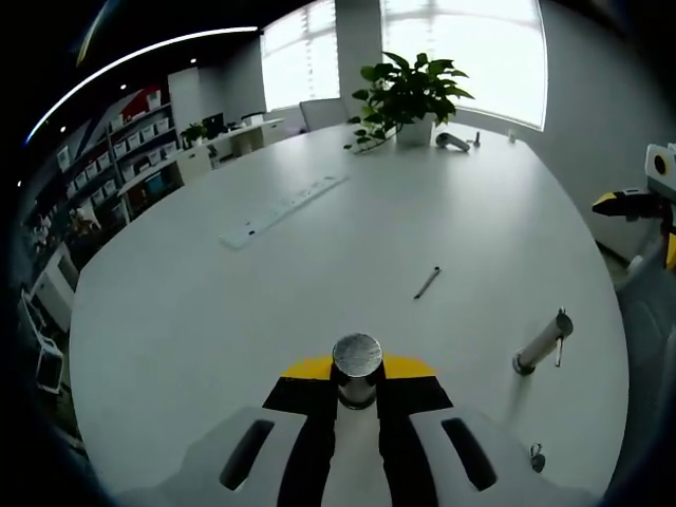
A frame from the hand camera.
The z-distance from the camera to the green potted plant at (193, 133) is 1982 millimetres.
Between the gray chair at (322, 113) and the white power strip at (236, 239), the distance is 1439 millimetres.
